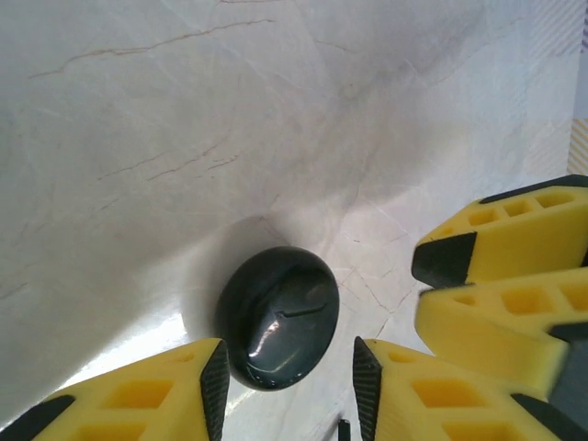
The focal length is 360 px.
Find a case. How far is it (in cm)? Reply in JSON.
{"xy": [277, 316], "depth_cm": 11.1}
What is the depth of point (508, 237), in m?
0.126
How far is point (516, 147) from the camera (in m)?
0.318
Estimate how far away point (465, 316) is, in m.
0.097
